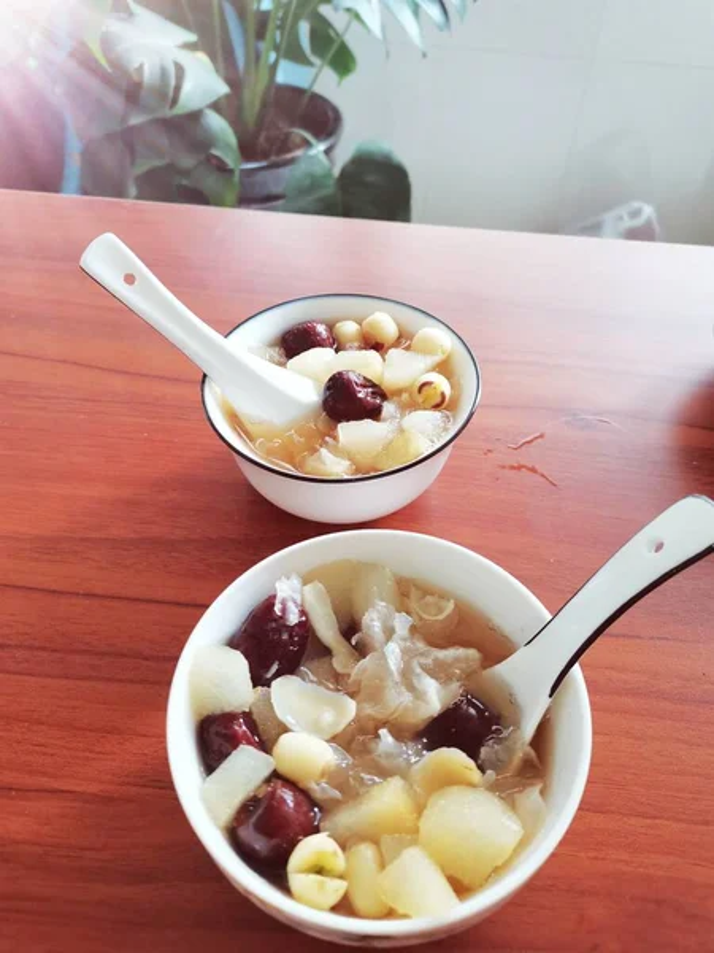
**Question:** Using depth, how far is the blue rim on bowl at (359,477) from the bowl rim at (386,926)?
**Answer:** 17.1cm.

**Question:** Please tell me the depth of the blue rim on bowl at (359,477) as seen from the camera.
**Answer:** 47.7cm.

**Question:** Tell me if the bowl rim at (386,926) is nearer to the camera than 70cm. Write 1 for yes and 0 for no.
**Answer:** 1

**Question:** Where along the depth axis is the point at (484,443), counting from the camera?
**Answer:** 55.3cm.

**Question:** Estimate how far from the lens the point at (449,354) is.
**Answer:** 53.0cm.

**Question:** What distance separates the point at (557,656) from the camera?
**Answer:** 40.1cm.

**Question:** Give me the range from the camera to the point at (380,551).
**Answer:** 44.0cm.

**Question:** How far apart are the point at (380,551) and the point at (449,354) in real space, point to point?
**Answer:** 12.0cm.

